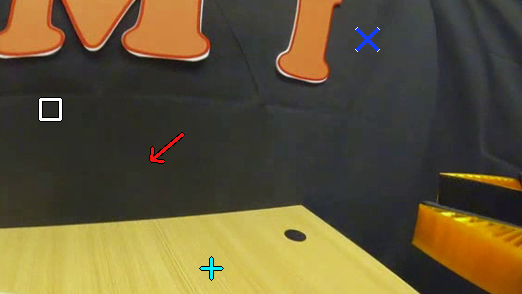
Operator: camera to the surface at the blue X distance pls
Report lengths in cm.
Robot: Seen from the camera, the surface at the blue X lies at a depth of 76.2 cm.
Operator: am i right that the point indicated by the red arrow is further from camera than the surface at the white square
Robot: yes
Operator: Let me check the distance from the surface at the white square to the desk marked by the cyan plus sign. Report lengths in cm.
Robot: A straight line from the surface at the white square to the desk marked by the cyan plus sign would be 43.3 cm long.
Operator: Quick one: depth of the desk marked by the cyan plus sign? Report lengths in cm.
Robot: The depth of the desk marked by the cyan plus sign is 49.7 cm.
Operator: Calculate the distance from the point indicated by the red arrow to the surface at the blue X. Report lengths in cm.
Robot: The point indicated by the red arrow and the surface at the blue X are 69.4 cm apart.
